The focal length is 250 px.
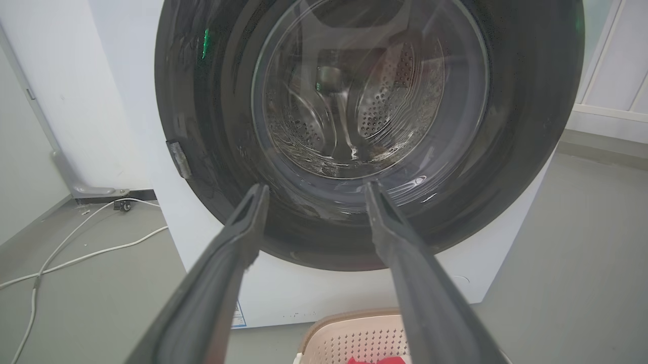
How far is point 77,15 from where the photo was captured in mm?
695

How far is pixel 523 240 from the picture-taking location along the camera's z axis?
30.22 inches

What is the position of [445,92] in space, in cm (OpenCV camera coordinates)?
(17.8, -11.9, 35.2)

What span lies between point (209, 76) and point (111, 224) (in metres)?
0.962

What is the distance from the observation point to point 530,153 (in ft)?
1.066

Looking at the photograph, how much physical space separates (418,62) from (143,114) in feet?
1.172

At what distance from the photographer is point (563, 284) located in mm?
625

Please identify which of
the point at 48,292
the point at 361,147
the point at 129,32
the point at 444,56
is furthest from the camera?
the point at 48,292

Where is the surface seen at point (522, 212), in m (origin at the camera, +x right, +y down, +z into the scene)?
(0.359, 0.067, 0.432)

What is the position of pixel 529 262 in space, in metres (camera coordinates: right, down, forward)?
(0.604, 0.253, 0.696)

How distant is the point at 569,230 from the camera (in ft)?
2.614

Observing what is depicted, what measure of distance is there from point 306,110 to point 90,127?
3.136 feet

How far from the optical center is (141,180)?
97.8 cm

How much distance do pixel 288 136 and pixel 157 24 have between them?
19.5 centimetres

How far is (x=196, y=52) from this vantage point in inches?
9.91

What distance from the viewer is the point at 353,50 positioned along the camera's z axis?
0.321 meters

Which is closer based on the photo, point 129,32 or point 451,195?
point 129,32

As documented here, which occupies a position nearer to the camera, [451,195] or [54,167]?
[451,195]

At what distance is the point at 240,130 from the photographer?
31.6cm

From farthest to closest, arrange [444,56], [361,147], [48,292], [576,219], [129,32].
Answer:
[576,219] → [48,292] → [361,147] → [444,56] → [129,32]

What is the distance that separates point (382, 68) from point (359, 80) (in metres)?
0.036

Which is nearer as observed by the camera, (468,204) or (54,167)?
(468,204)

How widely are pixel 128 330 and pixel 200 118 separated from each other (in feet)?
1.965
